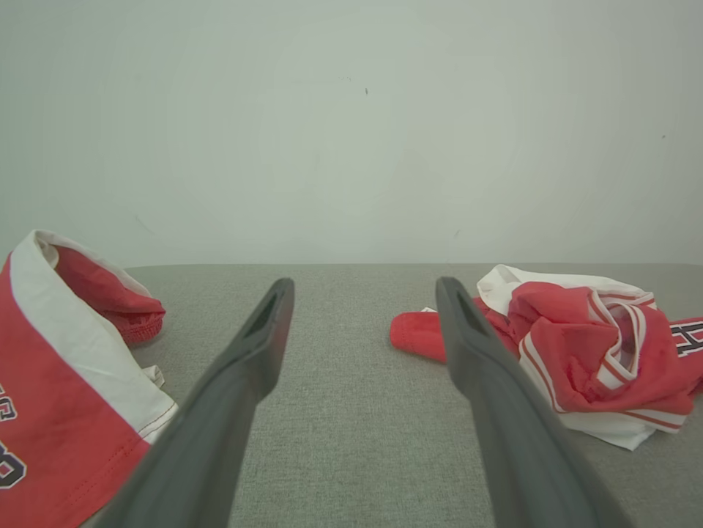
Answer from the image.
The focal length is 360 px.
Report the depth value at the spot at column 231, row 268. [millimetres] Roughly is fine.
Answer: Roughly 511 mm
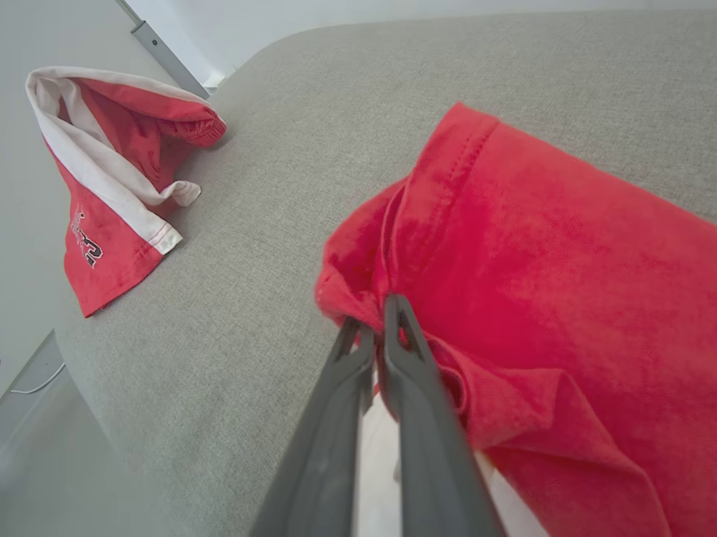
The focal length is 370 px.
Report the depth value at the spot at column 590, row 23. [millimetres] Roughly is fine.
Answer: Roughly 248 mm
